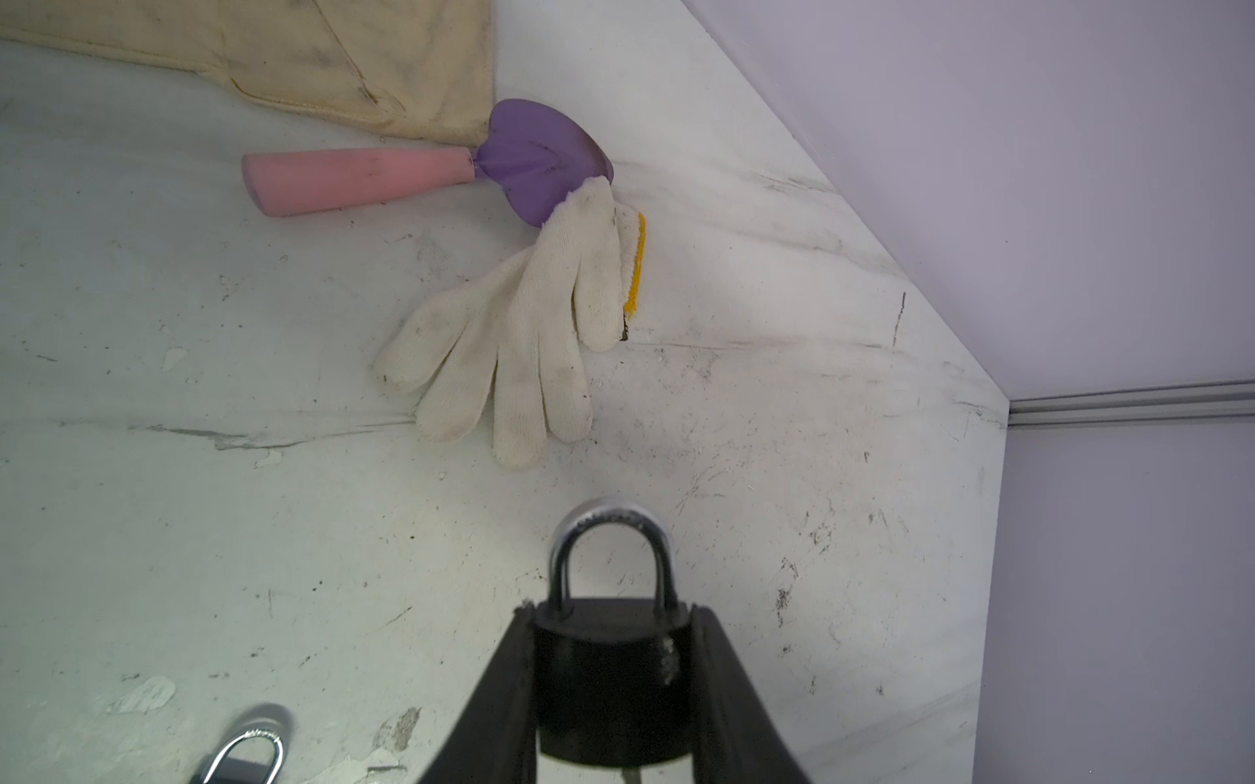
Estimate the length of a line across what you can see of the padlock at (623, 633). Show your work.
Physical size ≈ 3.0 cm
Opposite edges: (535, 634), (689, 633)
Size in pixels = √((689 - 535)² + (634 - 633)²) = 154 px
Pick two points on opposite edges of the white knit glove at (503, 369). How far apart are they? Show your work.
Physical size ≈ 17.3 cm
Opposite edges: (419, 433), (638, 269)
Size in pixels = √((638 - 419)² + (433 - 269)²) = 274 px
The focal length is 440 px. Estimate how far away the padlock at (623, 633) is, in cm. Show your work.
Distance from the camera = focal length · physical size / size in pixels = 440 · 3.0 / 154 = 8.6 cm
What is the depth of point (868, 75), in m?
0.39
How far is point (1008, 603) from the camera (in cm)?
54.9
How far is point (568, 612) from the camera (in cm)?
9.2
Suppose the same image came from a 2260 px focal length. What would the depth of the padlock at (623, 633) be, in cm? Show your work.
Distance from the camera = focal length · physical size / size in pixels = 2260 · 3.0 / 154 = 44.0 cm
